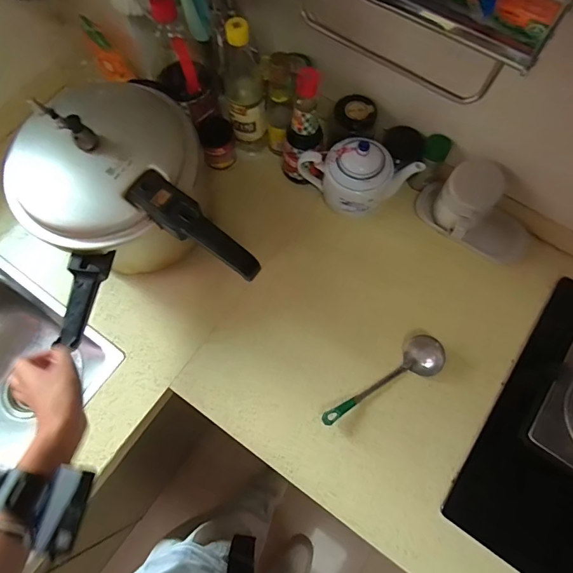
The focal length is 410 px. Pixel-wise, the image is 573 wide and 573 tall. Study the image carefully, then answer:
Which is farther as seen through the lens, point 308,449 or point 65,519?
point 308,449

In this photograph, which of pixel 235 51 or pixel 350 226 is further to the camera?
pixel 350 226

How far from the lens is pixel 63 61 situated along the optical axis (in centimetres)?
79.2

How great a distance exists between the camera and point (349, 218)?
0.76m

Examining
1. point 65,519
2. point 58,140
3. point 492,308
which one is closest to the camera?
point 65,519

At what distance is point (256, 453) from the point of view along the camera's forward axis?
2.045ft

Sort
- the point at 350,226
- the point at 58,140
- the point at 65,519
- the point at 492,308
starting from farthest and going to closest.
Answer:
1. the point at 350,226
2. the point at 492,308
3. the point at 58,140
4. the point at 65,519

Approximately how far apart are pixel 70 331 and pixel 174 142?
0.28 m

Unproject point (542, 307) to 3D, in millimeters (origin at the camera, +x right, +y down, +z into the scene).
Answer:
(421, 34, 682)

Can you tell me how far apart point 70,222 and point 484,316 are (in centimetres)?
63.5

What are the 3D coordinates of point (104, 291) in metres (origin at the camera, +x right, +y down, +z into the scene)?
(-0.311, 0.008, 0.709)

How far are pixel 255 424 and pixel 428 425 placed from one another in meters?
0.26

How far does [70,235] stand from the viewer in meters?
0.55

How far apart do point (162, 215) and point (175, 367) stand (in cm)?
26.1

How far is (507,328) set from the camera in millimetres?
669

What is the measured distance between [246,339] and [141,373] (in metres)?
0.17

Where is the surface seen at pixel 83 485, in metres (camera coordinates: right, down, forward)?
(-0.186, 0.182, 0.379)

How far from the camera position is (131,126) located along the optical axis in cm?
56.7

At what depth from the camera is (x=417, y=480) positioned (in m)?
0.61

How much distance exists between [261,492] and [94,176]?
100.6 cm

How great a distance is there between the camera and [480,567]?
57.6 centimetres

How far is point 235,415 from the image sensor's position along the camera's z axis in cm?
63.9

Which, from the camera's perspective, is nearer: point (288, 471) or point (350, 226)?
point (288, 471)
